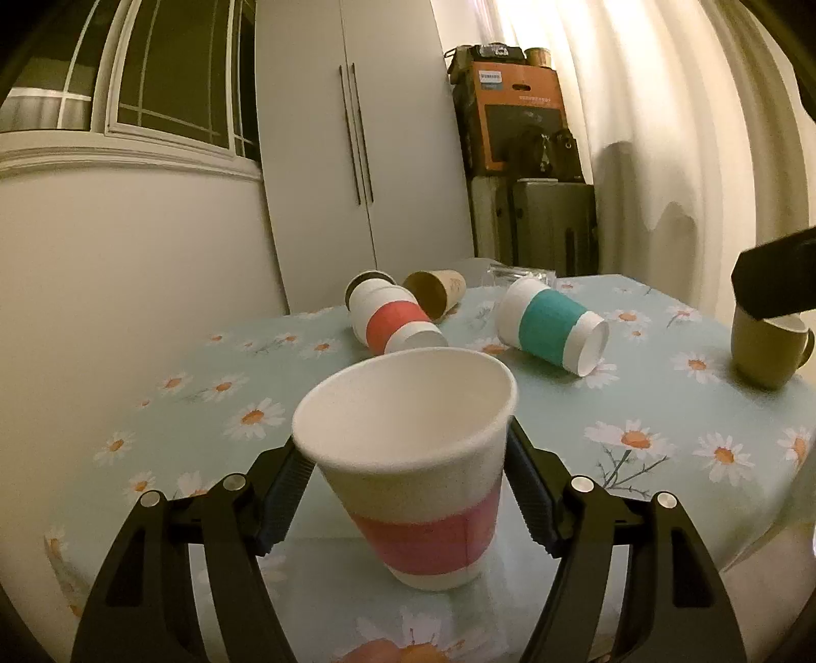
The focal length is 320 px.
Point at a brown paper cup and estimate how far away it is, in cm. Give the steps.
Pixel: (437, 291)
Edge pixels: (424, 271), (453, 306)
Apparent span = √((453 − 424)² + (306 − 271)²) = 45 px
Physical span ≈ 5.7 cm
Distance = focal length × physical span ÷ apparent span = 320 × 5.7 ÷ 45 = 40.5 cm
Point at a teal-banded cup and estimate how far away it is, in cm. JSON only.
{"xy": [539, 321], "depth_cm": 25.1}
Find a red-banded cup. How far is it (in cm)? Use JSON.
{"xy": [406, 433], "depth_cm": 9.4}
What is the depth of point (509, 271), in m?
0.349
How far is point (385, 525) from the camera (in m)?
0.084
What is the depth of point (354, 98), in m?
1.183
